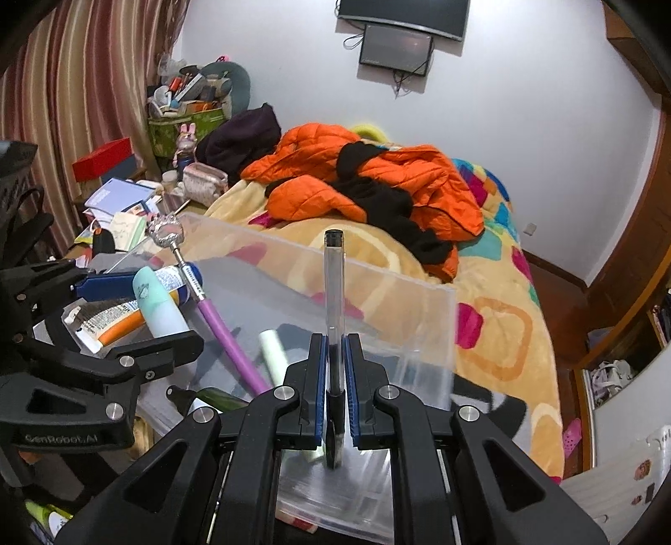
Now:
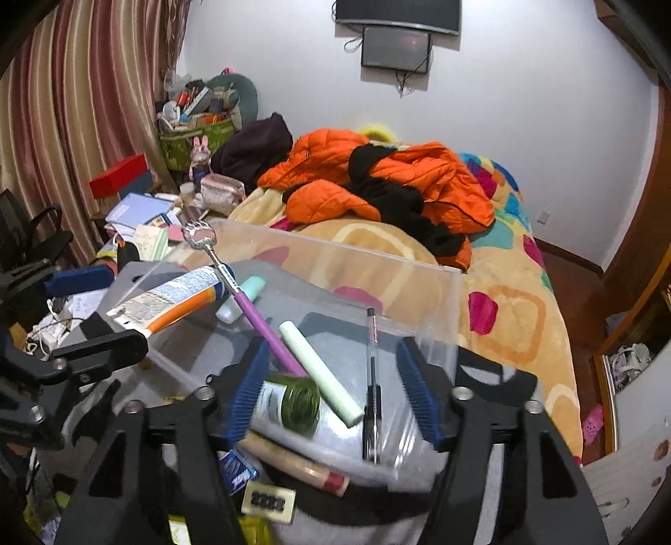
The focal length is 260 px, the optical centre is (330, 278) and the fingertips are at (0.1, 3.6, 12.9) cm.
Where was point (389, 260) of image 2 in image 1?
[370, 271]
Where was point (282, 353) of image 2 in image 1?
[248, 371]
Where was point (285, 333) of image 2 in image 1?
[265, 342]
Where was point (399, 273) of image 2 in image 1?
[380, 285]
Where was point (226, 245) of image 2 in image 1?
[202, 237]
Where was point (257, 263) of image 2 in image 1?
[231, 261]
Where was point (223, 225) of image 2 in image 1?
[194, 220]
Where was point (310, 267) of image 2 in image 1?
[288, 269]
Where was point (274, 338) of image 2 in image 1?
[240, 353]
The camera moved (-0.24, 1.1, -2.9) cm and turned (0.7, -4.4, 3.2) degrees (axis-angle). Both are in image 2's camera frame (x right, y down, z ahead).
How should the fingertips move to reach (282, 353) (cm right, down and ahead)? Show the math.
Same point in image 1: (248, 371)
Lens distortion: too large to triangulate
Depth ~ 19.8 cm
Right of the camera ~ -3.8 cm
Down from the camera ~ 6.0 cm
Offset = (right, down, depth) - fingertips = (-3.8, 6.0, 19.8) - (0.1, 3.6, 12.9) = (-3.9, 2.4, 6.9) cm
Between the fingers? no
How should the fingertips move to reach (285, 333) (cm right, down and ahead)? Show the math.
Same point in image 1: (265, 342)
Lens distortion: too large to triangulate
Depth ~ 21.8 cm
Right of the camera = (x - centre x) * depth / focal length = (285 - 330) * 21.8 / 260 = -3.8 cm
Down from the camera = (y - centre y) * depth / focal length = (333 - 278) * 21.8 / 260 = 4.6 cm
Offset = (right, down, depth) - fingertips = (-3.8, 4.6, 21.8) - (0.1, 3.6, 12.9) = (-3.9, 1.0, 8.9) cm
Between the fingers? no
